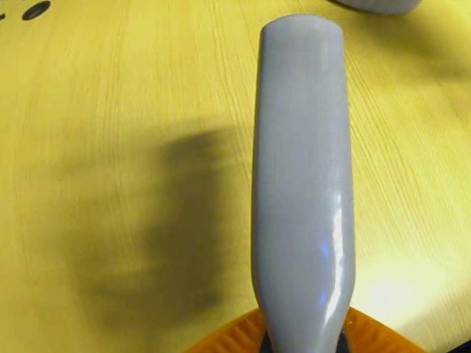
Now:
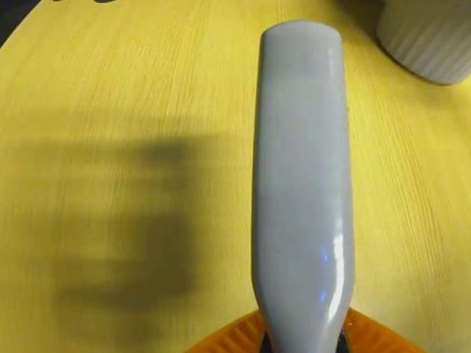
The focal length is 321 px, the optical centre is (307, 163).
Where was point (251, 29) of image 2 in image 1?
[178, 7]
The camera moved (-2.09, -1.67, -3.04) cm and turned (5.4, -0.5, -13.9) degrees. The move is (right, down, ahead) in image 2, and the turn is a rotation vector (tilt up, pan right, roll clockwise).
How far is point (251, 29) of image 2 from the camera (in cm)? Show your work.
Match in image 1: (178, 7)
Lens distortion: too large to triangulate
Depth ≈ 31.9 cm
